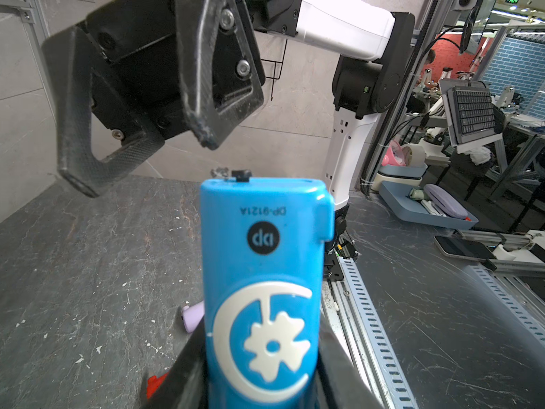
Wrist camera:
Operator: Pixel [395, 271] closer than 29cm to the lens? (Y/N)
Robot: N
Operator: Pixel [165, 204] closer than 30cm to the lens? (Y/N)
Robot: N
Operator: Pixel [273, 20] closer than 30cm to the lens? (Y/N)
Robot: Y
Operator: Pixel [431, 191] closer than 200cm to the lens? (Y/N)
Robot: Y
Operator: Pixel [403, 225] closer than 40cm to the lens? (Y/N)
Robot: N
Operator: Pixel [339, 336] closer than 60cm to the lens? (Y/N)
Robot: Y
